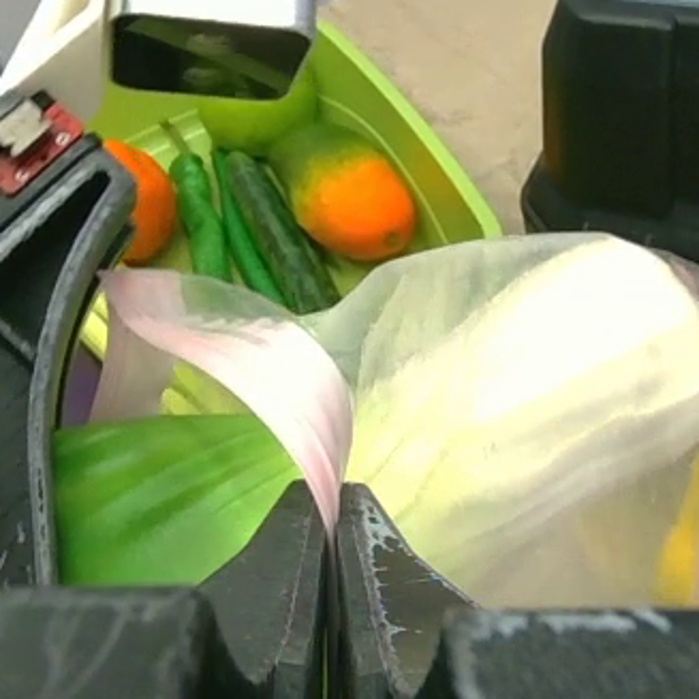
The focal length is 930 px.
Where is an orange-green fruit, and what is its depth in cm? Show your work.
Pixel: (345, 184)
Edge pixels: (295, 218), (395, 168)
Span in pixels = √((395 - 295)² + (218 - 168)²) = 112 px
Actual span ≈ 6.3 cm
Distance = focal length · actual span / span in pixels = 930 · 6.3 / 112 = 52.3 cm
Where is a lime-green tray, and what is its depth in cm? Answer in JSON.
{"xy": [364, 103], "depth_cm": 56.4}
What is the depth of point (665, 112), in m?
0.324
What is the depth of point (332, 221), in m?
0.517
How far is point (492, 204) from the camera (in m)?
0.560
